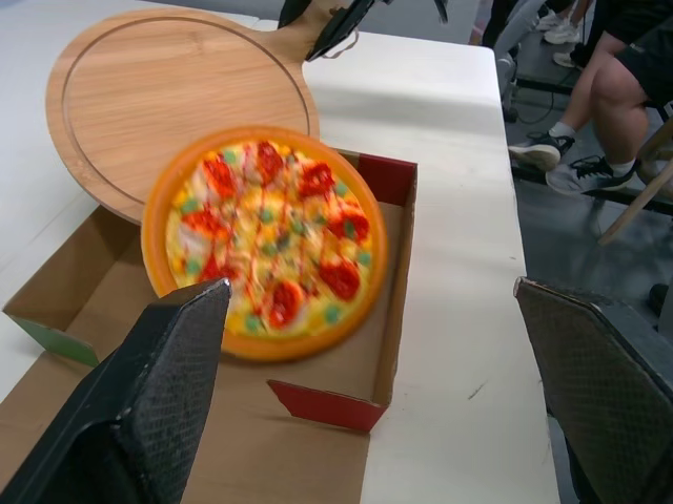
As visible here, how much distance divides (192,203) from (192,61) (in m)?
0.137

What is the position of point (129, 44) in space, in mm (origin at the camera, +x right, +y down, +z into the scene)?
(-160, -159, 309)

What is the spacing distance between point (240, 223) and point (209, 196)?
2.7cm

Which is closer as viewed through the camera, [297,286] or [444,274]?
[297,286]

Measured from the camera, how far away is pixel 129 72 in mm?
303

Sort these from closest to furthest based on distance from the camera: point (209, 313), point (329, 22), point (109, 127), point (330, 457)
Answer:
point (209, 313) < point (330, 457) < point (109, 127) < point (329, 22)

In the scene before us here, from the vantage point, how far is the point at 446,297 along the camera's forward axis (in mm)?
311

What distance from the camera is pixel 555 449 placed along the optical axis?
24.2 cm

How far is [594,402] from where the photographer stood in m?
0.072

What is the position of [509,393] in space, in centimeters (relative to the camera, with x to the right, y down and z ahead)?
(10.9, 9.1, 26.2)

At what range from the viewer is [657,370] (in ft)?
0.199

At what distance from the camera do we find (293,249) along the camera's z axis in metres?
0.272

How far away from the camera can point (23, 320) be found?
0.748 ft

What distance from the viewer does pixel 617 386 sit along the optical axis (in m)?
0.066

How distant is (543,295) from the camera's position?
0.090 meters

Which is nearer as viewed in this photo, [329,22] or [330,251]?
[330,251]

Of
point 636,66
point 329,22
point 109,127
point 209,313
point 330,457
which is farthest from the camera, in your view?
point 636,66

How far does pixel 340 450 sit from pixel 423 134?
358 millimetres

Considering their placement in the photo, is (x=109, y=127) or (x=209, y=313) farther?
(x=109, y=127)

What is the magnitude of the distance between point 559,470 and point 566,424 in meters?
0.199

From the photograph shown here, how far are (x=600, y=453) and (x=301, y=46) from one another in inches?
14.47

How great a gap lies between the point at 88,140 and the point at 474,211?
1.043ft

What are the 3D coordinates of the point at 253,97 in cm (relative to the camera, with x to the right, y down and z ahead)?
(-7.0, -12.8, 33.5)
